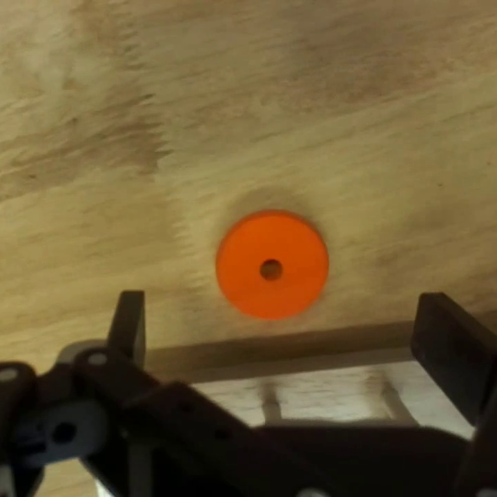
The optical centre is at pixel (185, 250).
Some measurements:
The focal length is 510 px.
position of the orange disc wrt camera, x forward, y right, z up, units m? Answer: (0.171, 0.022, -0.005)
